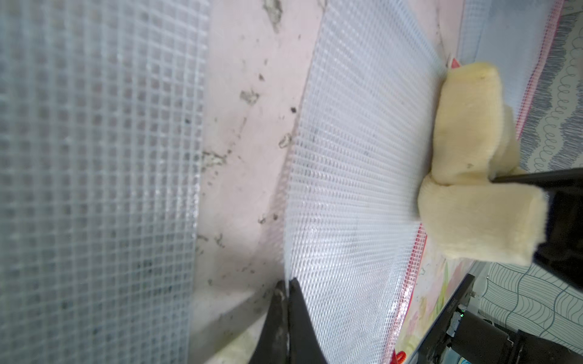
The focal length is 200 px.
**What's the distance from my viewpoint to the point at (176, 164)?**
The image puts the point at (176, 164) at a depth of 59 millimetres.

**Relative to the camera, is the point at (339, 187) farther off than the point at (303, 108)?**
yes

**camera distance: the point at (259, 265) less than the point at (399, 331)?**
yes

